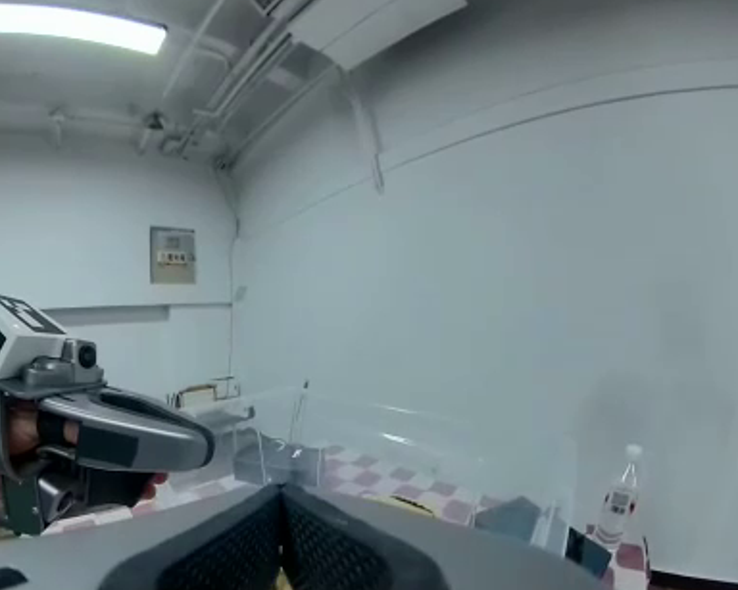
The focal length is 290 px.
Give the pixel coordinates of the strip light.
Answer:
(56, 25)

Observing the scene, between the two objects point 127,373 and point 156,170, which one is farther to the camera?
point 156,170

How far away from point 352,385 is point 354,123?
5.953 feet

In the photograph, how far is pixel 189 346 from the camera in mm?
2364

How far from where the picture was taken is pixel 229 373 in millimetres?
2673

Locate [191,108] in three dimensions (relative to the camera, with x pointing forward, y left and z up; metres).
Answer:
(2.083, 1.432, 1.736)

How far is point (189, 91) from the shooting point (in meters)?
1.93

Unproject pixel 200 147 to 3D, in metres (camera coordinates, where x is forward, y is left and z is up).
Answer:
(2.458, 1.556, 1.548)

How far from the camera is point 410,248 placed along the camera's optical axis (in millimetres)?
1734

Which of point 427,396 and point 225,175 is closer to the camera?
point 427,396

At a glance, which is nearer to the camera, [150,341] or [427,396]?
[427,396]

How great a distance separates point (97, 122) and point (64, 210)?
80.9 centimetres

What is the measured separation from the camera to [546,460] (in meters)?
1.23

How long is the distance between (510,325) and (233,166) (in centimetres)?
292.4

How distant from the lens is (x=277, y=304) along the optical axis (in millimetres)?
2370

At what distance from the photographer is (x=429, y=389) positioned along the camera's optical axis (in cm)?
161.7

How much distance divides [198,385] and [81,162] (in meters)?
2.37

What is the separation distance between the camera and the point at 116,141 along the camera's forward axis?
192.0 centimetres
